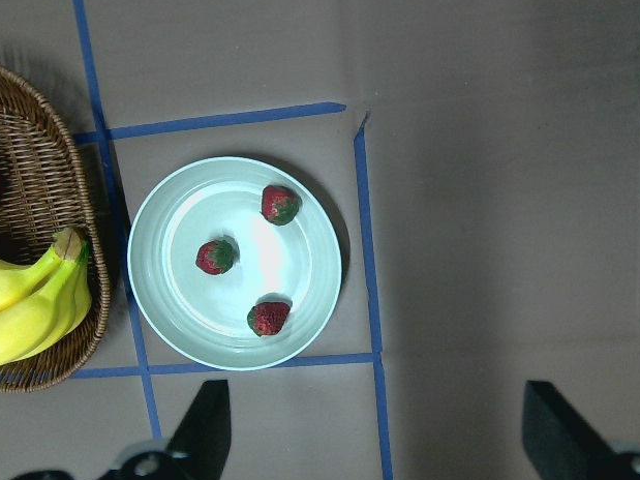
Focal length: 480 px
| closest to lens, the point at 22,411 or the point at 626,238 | The point at 626,238. |
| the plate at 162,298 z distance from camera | 46.9 cm. |
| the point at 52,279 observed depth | 41.3 cm. |
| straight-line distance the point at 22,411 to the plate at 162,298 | 22.7 cm. |
